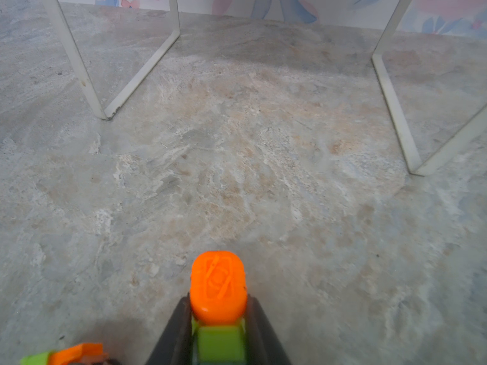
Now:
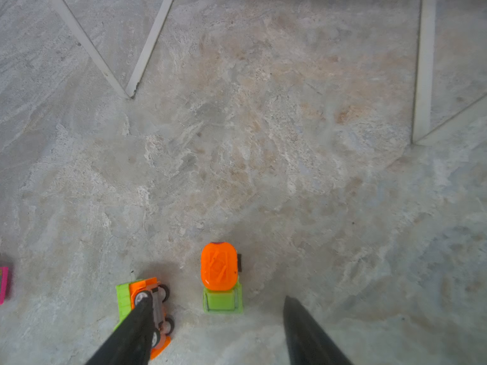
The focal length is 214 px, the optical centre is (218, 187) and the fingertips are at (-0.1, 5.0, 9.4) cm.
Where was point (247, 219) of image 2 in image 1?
[246, 251]
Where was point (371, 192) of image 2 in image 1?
[386, 220]
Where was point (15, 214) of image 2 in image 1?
out of view
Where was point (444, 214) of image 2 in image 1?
[472, 245]
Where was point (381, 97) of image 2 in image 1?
[367, 135]
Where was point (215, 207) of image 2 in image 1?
[202, 236]
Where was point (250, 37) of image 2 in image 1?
[237, 84]
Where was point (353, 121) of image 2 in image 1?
[347, 152]
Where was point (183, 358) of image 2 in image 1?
out of view
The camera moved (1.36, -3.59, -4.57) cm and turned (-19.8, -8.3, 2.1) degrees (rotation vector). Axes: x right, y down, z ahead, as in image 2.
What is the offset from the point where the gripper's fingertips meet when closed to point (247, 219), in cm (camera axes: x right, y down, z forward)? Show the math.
In image 1: (246, 251)
Lens distortion: small
Without the rotation = (246, 251) rotated by (19.8, 8.3, -2.1) degrees = (278, 174)
Disparity in y = 174 − 219 = -45 px
Pixels from centre = 174 − 187 = -13 px
Depth = (focal length × move down − pixels from centre × move ahead) / disparity = (214 × (-3.59) − (-13) × (-4.57)) / (-45) = (-768.26 − 59.41) / (-45) = -827.67 / (-45) = 18.4 cm
Right of the camera ≈ 2.5 cm
Down from the camera ≈ 2.5 cm
From the fingertips = (right, down, depth) − fingertips = (2.5, 2.5, 18.4) − (-0.1, 5.0, 9.4) = (2.6, -2.5, 9.0) cm
Would closing now pinch that exact spot? no
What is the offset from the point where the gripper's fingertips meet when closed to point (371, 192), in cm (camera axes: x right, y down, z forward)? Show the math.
In image 1: (386, 220)
Lens distortion: small
Without the rotation = (386, 220) rotated by (19.8, 8.3, -2.1) degrees = (445, 137)
Disparity in x = 445 − 371 = 74 px
Pixels from centre = 445 − 218 = 227 px
Depth = (focal length × move right − pixels from centre × move ahead) / disparity = (214 × 1.36 − 227 × (-4.57)) / 74 = (291.04 − (-1037.39)) / 74 = 1328.43 / 74 = 18.0 cm
Right of the camera = (x − centre x) × depth / focal length = (371 − 218) × 18.0 / 214 = 12.9 cm
Down from the camera = (y − centre y) × depth / focal length = (192 − 187) × 18.0 / 214 = 0.4 cm
From the fingertips = (right, down, depth) − fingertips = (12.9, 0.4, 18.0) − (-0.1, 5.0, 9.4) = (13.0, -4.6, 8.6) cm
Would closing now pinch that exact spot? no
